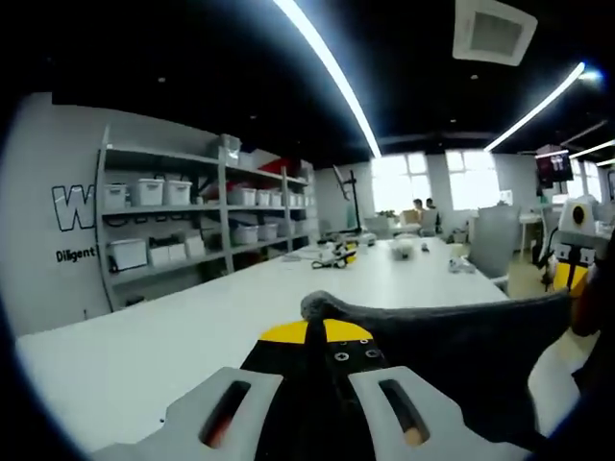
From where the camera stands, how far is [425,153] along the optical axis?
491.1 centimetres

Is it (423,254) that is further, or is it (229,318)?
(423,254)

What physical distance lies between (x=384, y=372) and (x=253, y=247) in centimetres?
283.7

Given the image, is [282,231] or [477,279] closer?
[477,279]

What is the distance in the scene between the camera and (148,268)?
149.9 cm

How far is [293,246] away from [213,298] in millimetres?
3966

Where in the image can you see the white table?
(144, 355)

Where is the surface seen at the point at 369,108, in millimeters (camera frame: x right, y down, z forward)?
(1097, -2278, 3209)

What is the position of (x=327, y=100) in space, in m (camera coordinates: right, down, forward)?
(0.256, -2.018, 2.711)

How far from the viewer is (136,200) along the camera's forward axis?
1.34 metres

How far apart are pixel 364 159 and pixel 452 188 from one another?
107.75 inches

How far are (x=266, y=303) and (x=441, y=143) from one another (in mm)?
5884

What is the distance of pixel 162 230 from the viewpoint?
207.7 cm

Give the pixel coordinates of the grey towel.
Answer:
(461, 336)

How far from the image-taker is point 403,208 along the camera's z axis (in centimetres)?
531.3

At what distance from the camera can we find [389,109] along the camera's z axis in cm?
318.6

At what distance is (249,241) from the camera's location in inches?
115.94

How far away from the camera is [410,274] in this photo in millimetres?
762

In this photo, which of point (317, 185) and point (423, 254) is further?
point (317, 185)
